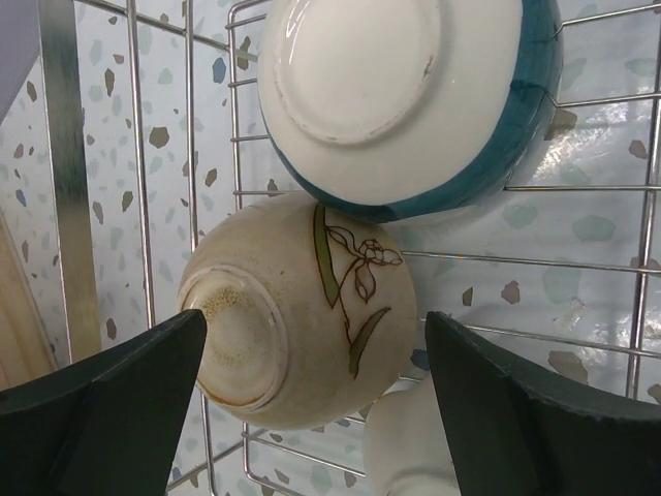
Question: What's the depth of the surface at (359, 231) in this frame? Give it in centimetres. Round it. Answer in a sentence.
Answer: Seen from the camera, the surface at (359, 231) lies at a depth of 18 cm.

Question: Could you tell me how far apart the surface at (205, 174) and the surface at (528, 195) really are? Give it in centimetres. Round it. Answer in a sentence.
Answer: The distance separating the surface at (205, 174) and the surface at (528, 195) is roughly 20 cm.

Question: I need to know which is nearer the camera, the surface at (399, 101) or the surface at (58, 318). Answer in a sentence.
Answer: When the surface at (399, 101) and the surface at (58, 318) are compared by distance to the camera, the closer is the surface at (399, 101).

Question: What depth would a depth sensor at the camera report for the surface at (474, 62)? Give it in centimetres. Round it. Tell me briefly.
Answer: The surface at (474, 62) sits 11 cm from the camera.

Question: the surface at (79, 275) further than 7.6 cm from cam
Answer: Yes

